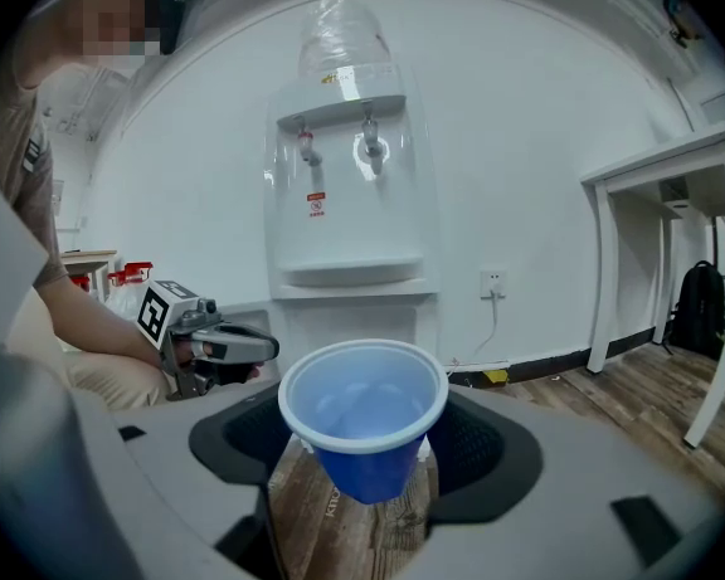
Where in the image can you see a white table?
[667, 171]

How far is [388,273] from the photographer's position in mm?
276

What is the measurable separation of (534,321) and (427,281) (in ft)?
1.872

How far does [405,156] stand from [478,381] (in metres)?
0.698

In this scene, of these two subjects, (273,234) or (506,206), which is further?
(506,206)

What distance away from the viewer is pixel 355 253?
325 millimetres

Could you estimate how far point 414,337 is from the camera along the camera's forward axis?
34.6cm

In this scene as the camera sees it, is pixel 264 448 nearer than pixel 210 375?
Yes

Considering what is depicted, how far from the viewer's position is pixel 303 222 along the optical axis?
331mm

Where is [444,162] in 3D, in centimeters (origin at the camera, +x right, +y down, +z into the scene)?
(25.8, -39.9, 50.0)

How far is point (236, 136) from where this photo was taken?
488mm

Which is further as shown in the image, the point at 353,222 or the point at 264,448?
the point at 353,222

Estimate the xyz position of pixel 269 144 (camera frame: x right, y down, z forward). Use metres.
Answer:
(-0.180, -0.284, 0.292)

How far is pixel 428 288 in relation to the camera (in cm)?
28.5

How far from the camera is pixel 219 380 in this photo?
216 millimetres

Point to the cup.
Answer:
(364, 417)

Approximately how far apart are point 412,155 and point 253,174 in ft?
1.585

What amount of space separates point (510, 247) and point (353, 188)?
528 mm

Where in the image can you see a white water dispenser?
(344, 183)

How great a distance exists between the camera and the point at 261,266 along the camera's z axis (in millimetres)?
375
